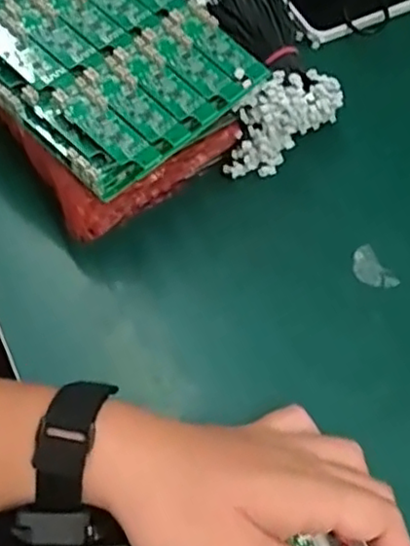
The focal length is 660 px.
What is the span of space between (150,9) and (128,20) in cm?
1.8

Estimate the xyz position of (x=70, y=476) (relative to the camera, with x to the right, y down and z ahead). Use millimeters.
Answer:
(-61, 92, 296)

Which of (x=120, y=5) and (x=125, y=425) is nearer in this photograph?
(x=125, y=425)

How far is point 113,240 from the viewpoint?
0.45 m

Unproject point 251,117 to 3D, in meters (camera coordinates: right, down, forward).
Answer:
(0.031, -0.103, 0.435)

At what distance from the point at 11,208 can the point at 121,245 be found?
0.321 ft

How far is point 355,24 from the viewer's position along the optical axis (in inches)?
21.37

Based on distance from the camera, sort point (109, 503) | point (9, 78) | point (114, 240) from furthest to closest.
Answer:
point (114, 240) > point (9, 78) > point (109, 503)

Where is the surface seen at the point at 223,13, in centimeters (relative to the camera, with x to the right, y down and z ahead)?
(1.4, -19.9, 50.3)

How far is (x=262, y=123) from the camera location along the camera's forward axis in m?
0.43

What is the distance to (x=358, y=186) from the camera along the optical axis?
0.49 m

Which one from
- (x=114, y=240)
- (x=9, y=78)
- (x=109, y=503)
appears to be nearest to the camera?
(x=109, y=503)

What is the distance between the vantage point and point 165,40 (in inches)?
16.07

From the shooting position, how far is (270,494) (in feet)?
0.96

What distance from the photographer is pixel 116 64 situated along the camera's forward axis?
392 millimetres

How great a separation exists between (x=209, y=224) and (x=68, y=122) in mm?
126

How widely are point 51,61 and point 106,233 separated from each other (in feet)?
0.37

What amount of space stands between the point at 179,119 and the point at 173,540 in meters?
0.23

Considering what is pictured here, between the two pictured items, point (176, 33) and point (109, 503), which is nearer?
point (109, 503)

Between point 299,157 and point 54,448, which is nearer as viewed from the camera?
point 54,448

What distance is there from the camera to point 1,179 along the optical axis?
0.47 m

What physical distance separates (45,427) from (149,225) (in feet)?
0.61

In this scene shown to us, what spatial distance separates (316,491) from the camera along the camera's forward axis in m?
0.30
